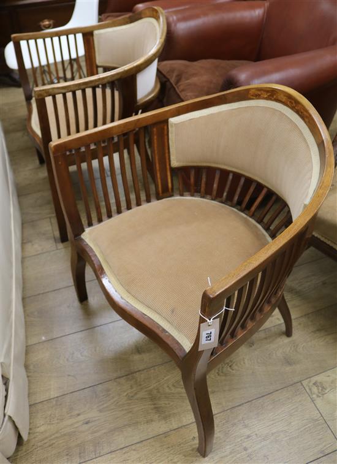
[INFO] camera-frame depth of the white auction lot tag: 4.5 ft
